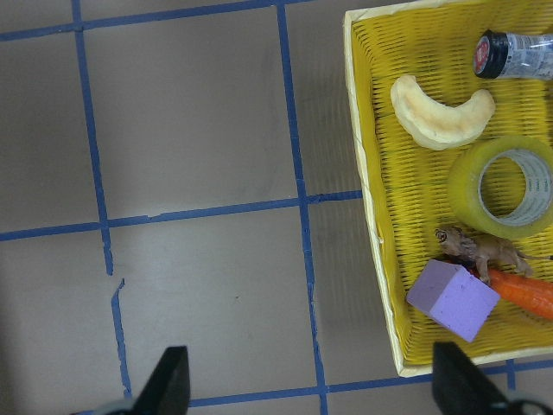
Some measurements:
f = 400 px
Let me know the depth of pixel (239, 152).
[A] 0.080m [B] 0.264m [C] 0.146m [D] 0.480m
[D]
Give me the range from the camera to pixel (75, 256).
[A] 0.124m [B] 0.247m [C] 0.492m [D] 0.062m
[C]
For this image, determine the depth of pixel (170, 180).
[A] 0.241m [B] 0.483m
[B]
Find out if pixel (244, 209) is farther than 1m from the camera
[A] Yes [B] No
[B]
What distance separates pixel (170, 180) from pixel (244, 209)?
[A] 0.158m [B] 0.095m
[B]
